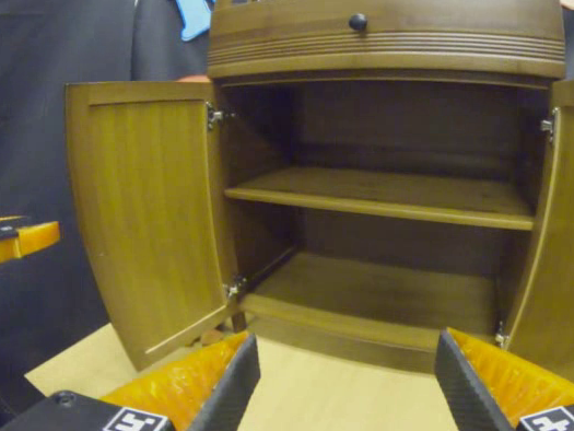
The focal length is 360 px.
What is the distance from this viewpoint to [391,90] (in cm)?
80.9

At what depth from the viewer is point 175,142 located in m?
0.544

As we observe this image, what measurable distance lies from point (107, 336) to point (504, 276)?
36.51 inches

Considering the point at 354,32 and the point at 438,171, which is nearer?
the point at 354,32

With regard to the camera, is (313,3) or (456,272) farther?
(456,272)

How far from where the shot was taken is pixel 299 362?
0.674 meters

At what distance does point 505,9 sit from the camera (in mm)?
323

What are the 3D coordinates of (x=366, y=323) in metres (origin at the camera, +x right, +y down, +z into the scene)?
(0.153, 0.247, 0.654)

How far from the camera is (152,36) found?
998 mm

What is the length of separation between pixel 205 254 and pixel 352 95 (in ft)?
1.931

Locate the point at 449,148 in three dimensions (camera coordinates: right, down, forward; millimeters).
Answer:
(405, -192, 788)

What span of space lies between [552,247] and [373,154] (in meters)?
0.591

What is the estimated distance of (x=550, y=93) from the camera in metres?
0.346

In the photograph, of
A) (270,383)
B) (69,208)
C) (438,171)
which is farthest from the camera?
(69,208)

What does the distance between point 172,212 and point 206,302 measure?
9.00 inches

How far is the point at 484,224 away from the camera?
0.453 meters

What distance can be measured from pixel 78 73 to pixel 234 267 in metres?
0.873

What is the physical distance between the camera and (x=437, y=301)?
0.703m

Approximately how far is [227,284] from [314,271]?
0.260 metres

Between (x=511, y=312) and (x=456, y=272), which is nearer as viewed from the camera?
(x=511, y=312)

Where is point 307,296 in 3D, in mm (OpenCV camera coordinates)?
(43, 209, 766)

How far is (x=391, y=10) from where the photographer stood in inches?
15.65

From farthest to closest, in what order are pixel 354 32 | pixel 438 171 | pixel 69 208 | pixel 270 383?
pixel 69 208, pixel 438 171, pixel 270 383, pixel 354 32
